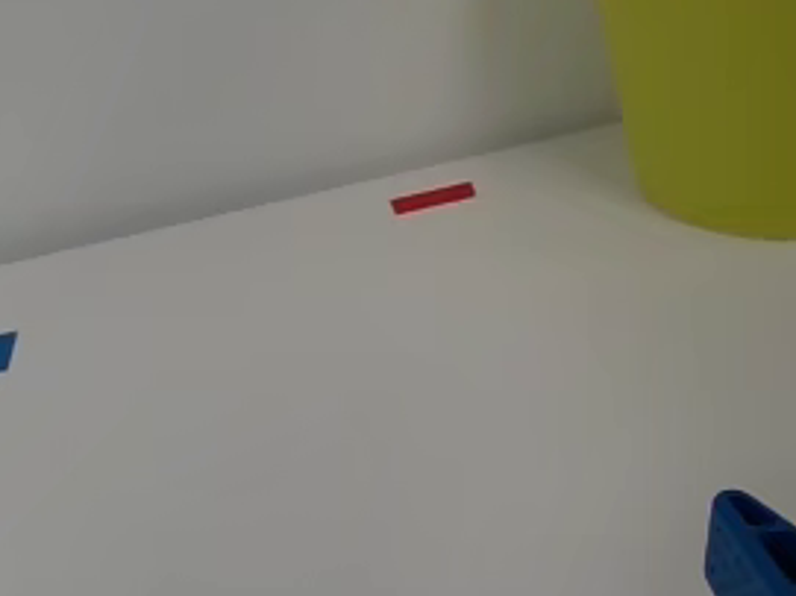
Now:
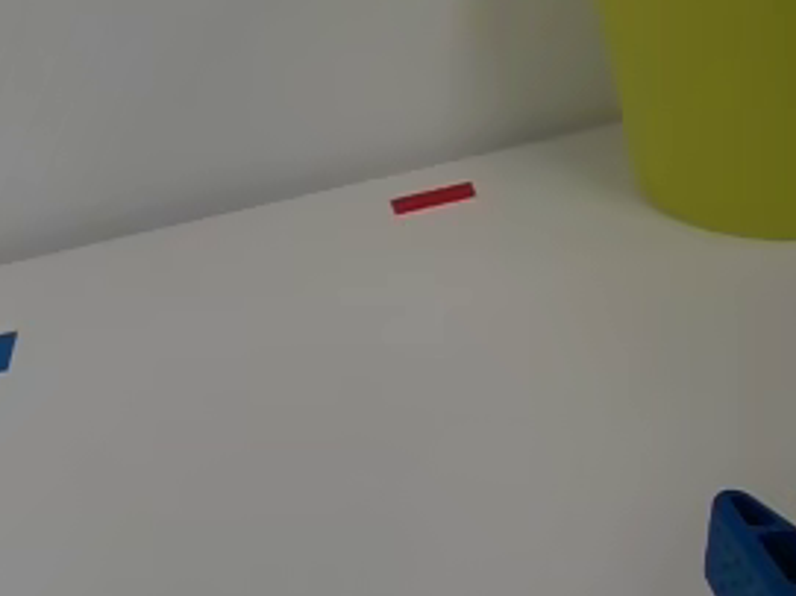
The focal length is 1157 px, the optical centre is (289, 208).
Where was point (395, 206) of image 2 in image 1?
[394, 206]
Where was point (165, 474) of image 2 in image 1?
[165, 473]
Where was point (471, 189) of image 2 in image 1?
[471, 189]
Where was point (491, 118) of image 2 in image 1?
[492, 118]
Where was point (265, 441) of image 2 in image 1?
[265, 441]
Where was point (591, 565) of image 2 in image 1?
[590, 564]
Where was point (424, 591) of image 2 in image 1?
[423, 591]
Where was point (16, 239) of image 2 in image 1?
[16, 239]
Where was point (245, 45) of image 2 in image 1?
[245, 45]
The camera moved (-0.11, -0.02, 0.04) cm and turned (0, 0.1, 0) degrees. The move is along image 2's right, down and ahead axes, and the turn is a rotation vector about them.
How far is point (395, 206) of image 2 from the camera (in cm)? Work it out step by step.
Match in image 1: (394, 206)
Lens distortion: small
Corrected for the turn = (394, 206) rotated by (0, -0.1, 0) degrees = (392, 206)
Parallax in x = 392 - 395 = -3 px, too small to triangulate
Depth ~ 65.0 cm
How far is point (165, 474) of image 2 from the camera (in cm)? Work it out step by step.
Match in image 1: (165, 473)
Lens distortion: small
Corrected for the turn = (165, 473) rotated by (0, -0.1, 0) degrees = (163, 473)
Parallax in x = 163 - 165 = -2 px, too small to triangulate
Depth ~ 48.6 cm
